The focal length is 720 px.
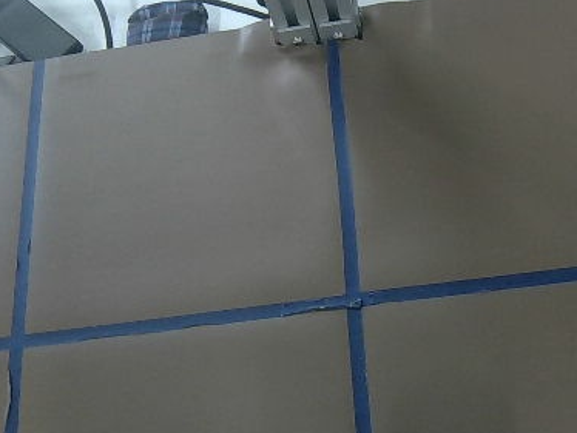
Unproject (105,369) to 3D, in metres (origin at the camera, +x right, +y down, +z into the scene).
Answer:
(-0.126, 0.106, 0.508)

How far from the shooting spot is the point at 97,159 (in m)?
0.57

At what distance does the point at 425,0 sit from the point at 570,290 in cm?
25.5

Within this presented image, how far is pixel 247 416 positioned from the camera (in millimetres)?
473

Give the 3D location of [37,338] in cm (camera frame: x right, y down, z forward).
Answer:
(-17.8, 8.7, 52.8)

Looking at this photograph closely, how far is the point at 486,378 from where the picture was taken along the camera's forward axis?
0.45 m

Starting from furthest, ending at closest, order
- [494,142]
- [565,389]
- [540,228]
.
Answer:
[494,142], [540,228], [565,389]

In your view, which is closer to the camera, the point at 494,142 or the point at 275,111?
the point at 494,142

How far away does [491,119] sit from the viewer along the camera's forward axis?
51.4 cm

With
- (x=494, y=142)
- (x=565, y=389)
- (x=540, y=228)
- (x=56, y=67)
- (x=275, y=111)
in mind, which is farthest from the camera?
(x=56, y=67)

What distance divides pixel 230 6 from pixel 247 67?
0.11 metres

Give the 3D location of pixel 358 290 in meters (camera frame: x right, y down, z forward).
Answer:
(0.048, 0.051, 0.488)

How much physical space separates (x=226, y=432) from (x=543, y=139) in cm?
29.8

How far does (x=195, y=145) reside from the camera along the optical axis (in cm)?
55.9

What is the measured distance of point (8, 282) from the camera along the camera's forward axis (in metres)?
0.55

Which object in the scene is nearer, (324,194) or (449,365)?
(449,365)

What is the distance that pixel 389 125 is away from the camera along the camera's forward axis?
53.0cm

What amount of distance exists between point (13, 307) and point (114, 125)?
0.516ft

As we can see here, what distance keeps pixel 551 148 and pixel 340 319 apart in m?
0.19

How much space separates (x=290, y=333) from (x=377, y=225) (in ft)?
0.32

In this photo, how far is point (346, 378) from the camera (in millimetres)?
467

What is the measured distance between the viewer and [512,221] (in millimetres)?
482
